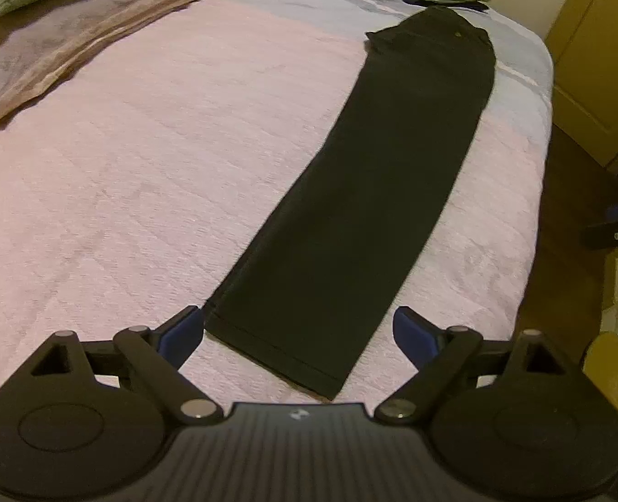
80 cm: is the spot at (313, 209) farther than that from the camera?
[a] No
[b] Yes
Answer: a
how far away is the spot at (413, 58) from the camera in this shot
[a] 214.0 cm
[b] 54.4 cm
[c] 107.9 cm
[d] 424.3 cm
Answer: b
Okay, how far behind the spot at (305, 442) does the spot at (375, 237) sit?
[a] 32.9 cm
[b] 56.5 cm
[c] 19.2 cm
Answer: a
